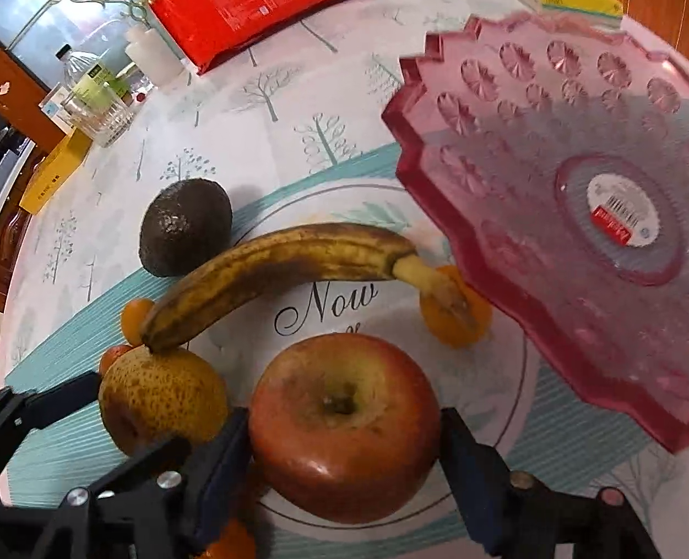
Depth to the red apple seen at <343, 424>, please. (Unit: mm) 87mm
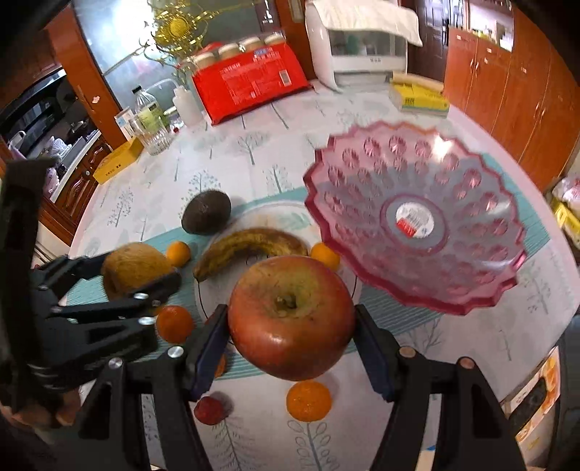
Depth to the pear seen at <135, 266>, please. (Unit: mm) 136mm
